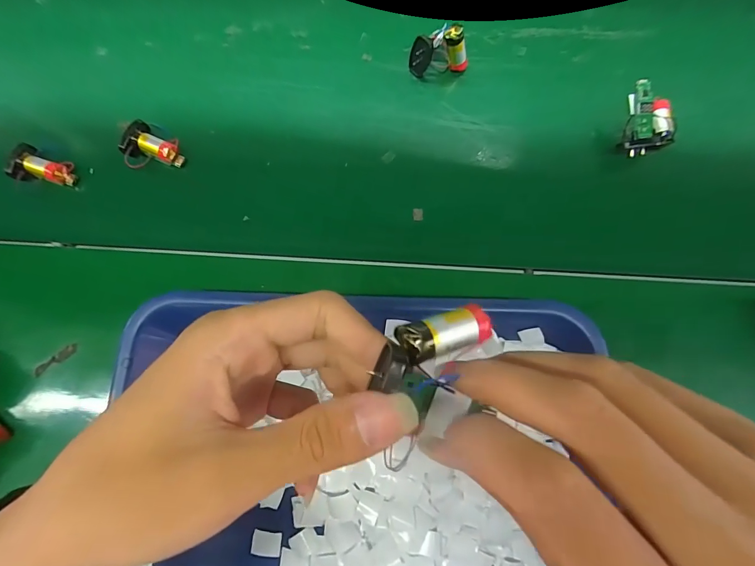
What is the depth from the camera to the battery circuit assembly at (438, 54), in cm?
32.0
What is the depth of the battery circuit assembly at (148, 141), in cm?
32.1
